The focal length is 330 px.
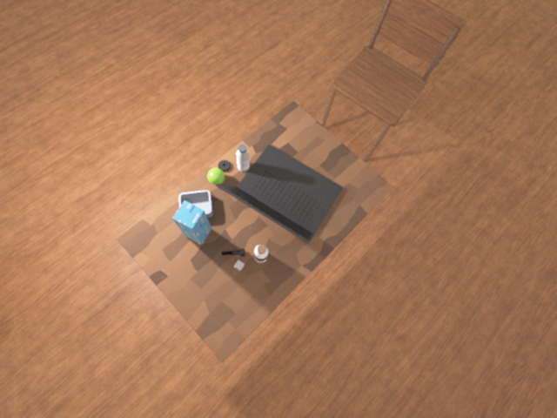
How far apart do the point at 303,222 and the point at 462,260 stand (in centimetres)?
136.6

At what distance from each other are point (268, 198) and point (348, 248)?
0.95 metres

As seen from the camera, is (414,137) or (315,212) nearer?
(315,212)

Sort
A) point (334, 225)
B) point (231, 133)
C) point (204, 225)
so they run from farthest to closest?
point (231, 133) → point (334, 225) → point (204, 225)

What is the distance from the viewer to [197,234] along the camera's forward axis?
1.10 metres

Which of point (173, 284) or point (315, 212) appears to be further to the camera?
point (315, 212)

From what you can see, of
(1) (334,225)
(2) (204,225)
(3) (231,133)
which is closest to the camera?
(2) (204,225)

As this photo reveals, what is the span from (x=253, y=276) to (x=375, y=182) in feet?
2.03

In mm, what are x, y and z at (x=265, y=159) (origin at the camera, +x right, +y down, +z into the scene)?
(-51, -199, 1328)

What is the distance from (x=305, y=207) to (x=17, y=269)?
173.1 cm

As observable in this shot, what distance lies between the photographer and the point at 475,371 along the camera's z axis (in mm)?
1837

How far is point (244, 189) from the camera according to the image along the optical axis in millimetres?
1276

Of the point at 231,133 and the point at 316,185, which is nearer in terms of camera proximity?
the point at 316,185

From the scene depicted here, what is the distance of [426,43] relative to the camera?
1.78 meters

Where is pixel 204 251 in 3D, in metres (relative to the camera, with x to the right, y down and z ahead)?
(-0.270, 0.153, 1.193)

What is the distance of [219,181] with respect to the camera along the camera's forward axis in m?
1.25

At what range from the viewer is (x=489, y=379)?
1.83m

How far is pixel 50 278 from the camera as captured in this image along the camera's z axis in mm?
1860

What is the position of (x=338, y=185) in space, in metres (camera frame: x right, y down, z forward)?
(0.241, -0.092, 1.308)

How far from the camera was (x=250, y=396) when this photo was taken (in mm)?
1720

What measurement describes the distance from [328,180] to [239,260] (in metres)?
0.47

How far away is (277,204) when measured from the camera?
1262 millimetres

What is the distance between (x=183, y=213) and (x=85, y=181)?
1.41 metres
